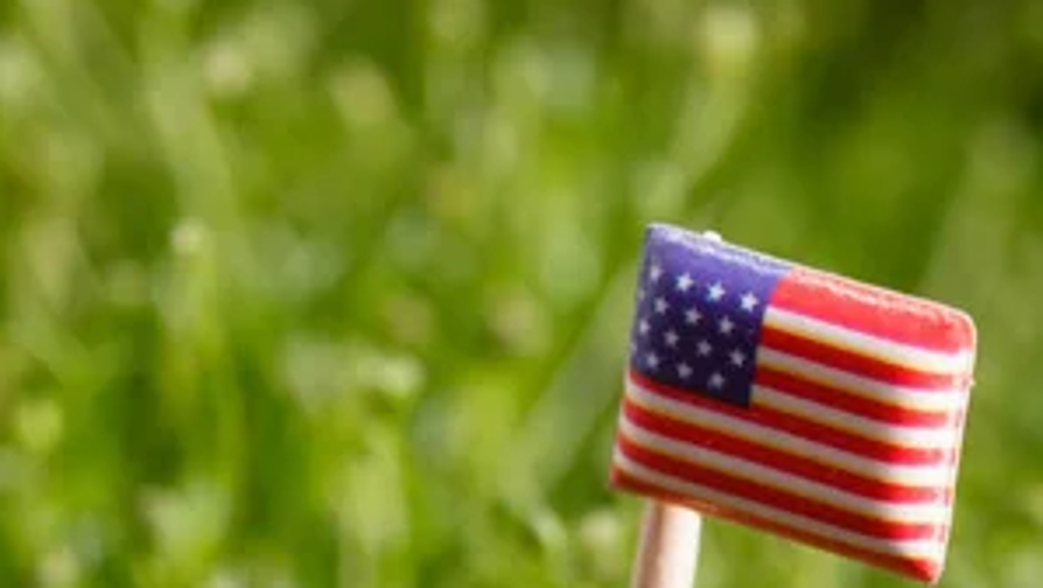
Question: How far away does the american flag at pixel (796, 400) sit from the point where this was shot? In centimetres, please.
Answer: Estimated at 14.6 centimetres.

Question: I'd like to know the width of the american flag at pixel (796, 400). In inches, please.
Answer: Just about 0.5 inches.

